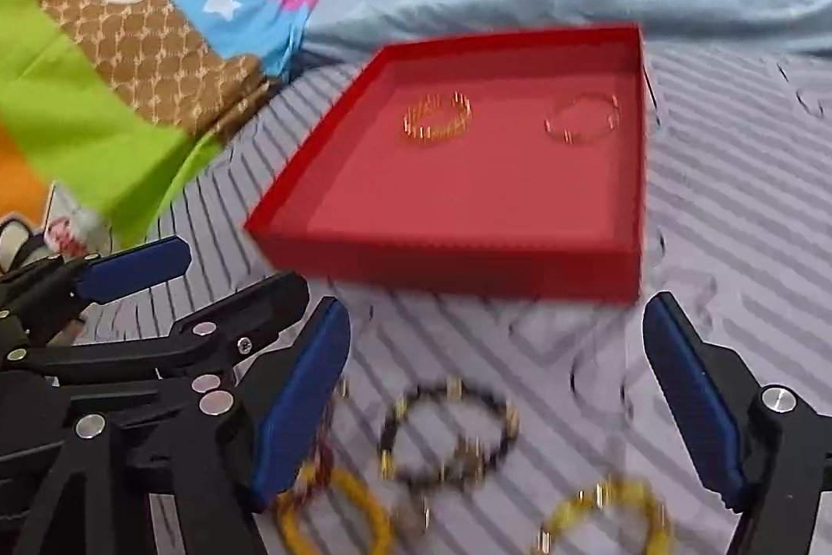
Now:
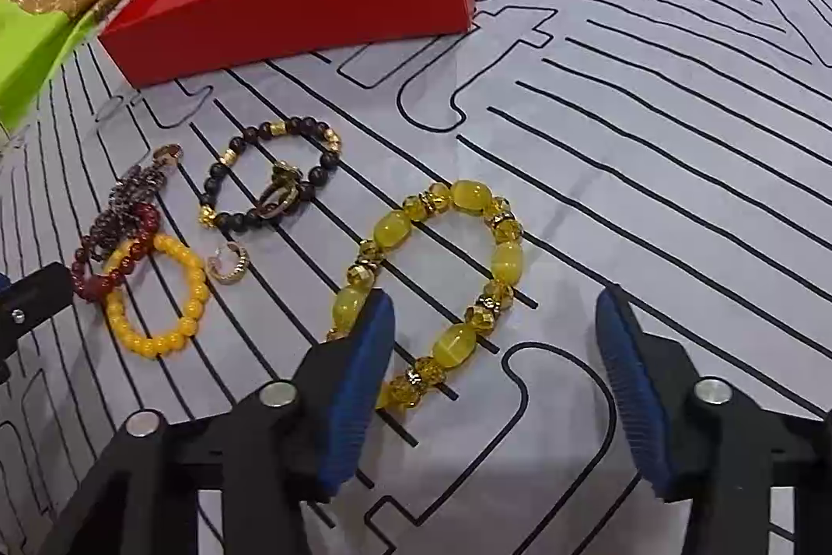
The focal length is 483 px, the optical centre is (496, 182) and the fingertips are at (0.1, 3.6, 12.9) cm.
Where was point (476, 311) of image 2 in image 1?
out of view
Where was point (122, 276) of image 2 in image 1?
[300, 504]
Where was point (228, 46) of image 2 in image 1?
[389, 271]
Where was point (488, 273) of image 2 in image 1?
out of view
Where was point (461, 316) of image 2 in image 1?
out of view
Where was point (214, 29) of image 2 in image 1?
[375, 257]
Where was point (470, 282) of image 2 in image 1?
out of view
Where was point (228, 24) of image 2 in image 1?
[391, 258]
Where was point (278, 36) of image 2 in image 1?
[447, 282]
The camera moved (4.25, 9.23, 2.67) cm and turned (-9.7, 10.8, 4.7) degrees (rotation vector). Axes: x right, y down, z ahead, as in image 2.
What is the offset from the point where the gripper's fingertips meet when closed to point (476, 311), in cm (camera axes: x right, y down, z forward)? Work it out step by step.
Same point in image 1: out of view, so can't triangulate
Depth ~ 14.0 cm
Right of the camera = (x - centre x) * depth / focal length = (476 - 496) * 14.0 / 483 = -0.6 cm
Down from the camera = (y - centre y) * depth / focal length = (311 - 182) * 14.0 / 483 = 3.7 cm
From the fingertips = (right, down, depth) - fingertips = (-0.6, 3.7, 14.0) - (0.1, 3.6, 12.9) = (-0.7, 0.1, 1.1) cm
Between the fingers? maybe
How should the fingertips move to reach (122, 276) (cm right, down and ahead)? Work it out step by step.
Same point in image 1: (300, 504)
Lens distortion: too large to triangulate
Depth ~ 15.7 cm
Right of the camera ~ -16.0 cm
Down from the camera ~ 4.0 cm
From the fingertips = (right, down, depth) - fingertips = (-16.0, 4.0, 15.7) - (0.1, 3.6, 12.9) = (-16.1, 0.4, 2.8) cm
Between the fingers? no
